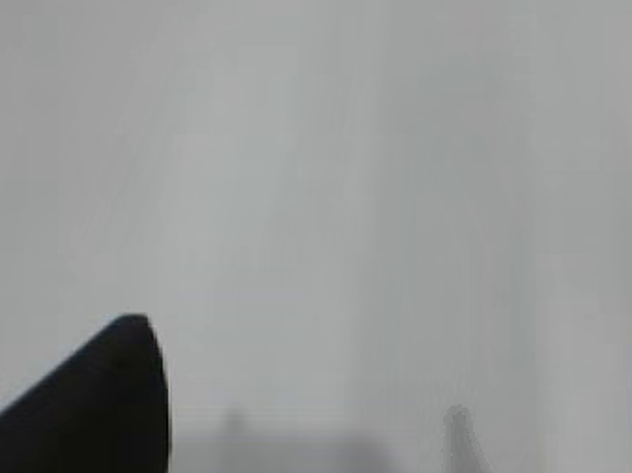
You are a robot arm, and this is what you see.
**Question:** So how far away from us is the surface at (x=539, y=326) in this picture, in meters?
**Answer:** 0.305

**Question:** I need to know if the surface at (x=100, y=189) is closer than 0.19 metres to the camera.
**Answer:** No

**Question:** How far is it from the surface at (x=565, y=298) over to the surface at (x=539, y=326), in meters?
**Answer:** 0.015

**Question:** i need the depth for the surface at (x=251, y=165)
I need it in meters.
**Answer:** 0.341

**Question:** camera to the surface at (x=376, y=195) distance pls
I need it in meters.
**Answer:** 0.333

